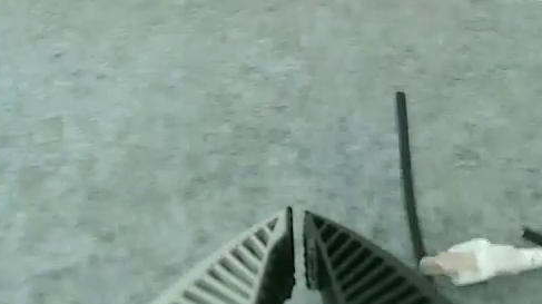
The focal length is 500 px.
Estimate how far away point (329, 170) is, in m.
0.235
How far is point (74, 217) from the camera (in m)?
0.202
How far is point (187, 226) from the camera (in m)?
0.205
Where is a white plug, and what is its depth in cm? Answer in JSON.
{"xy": [475, 261], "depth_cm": 18.5}
